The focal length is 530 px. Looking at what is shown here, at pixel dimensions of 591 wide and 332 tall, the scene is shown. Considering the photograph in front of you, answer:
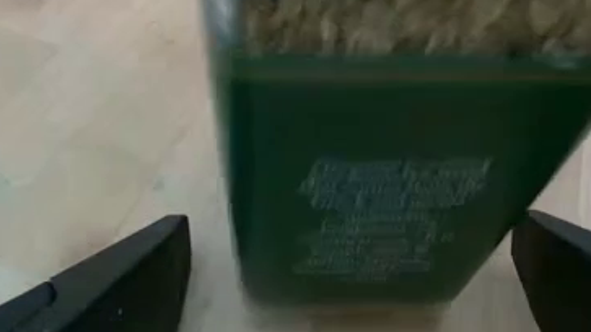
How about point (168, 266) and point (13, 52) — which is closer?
point (168, 266)

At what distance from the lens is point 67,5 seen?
154mm

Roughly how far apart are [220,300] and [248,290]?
0.035 ft

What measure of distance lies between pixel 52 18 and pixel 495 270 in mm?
136

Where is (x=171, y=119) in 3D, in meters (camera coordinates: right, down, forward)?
(-0.031, -0.012, 0.132)

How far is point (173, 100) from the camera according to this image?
0.446ft

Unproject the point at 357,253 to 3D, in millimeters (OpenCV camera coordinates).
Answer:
(9, 13, 82)

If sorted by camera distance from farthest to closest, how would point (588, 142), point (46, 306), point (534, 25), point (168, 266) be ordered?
point (588, 142) → point (168, 266) → point (46, 306) → point (534, 25)

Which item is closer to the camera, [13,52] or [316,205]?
[316,205]

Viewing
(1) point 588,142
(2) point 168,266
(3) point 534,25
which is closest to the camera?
(3) point 534,25

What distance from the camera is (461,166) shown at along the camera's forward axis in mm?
63

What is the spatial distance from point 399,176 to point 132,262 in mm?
44

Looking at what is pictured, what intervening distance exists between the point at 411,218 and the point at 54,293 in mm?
49

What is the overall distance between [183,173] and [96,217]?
2.1 centimetres

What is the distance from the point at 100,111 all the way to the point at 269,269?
0.235ft

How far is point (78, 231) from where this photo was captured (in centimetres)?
11.5

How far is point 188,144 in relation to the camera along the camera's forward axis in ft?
0.42

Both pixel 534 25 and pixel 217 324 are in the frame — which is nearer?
pixel 534 25

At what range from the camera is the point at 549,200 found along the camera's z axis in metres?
0.12

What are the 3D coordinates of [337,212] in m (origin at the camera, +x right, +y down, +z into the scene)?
(0.006, 0.006, 0.071)

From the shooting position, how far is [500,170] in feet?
0.21

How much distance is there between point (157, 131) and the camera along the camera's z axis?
130 mm

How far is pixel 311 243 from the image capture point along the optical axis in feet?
0.26
